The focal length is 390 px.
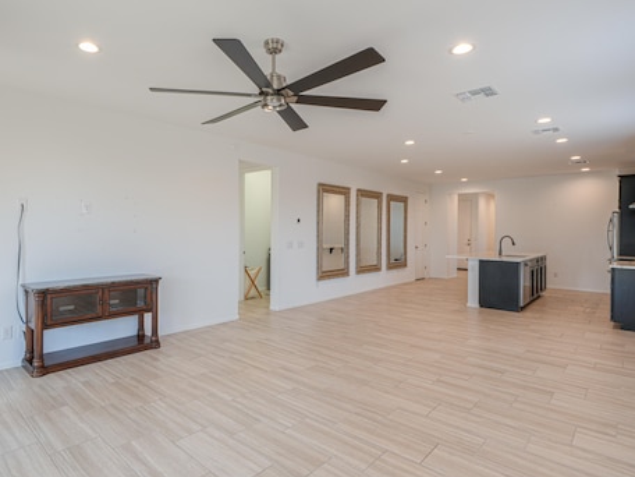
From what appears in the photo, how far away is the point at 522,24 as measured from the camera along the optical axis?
269 cm

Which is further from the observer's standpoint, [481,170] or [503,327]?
[481,170]

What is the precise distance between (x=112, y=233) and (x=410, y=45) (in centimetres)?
361

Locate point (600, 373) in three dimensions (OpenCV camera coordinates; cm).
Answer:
(269, 129, 417)

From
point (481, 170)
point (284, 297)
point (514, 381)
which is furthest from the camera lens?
point (481, 170)

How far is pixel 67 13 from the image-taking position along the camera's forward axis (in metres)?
2.24

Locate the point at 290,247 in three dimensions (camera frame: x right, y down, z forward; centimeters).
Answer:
(-52, 15, 683)

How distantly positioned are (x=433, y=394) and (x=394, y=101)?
279 centimetres

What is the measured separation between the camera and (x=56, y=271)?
12.5 feet

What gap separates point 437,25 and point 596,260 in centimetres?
881

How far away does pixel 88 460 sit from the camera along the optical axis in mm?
2188

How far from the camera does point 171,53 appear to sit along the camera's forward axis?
2.84 m

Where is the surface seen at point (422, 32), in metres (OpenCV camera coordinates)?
(0.70, -1.40, 2.72)

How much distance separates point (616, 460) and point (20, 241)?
4.99 m

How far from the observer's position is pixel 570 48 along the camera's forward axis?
121 inches

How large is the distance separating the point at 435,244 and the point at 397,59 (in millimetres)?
9202

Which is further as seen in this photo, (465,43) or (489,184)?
(489,184)

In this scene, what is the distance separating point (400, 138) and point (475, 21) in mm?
3145

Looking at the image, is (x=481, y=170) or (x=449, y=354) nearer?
(x=449, y=354)

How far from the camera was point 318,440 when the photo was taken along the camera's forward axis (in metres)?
2.61

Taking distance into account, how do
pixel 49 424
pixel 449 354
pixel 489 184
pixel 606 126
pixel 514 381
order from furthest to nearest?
pixel 489 184
pixel 606 126
pixel 449 354
pixel 514 381
pixel 49 424

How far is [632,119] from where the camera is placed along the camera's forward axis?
5.11 meters

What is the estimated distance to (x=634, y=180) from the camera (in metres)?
6.79
